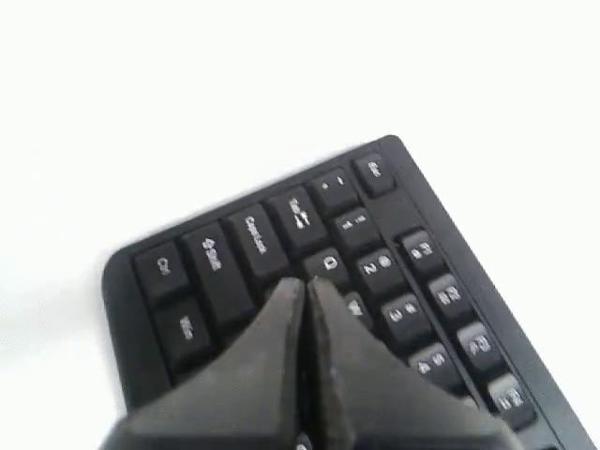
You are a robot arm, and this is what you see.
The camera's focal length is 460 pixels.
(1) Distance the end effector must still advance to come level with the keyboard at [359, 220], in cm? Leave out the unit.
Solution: 7.0
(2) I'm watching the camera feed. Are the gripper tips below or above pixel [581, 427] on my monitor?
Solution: above
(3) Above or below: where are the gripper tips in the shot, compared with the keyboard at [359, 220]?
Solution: below
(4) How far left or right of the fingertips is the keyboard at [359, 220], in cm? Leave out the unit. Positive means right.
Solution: +2.3
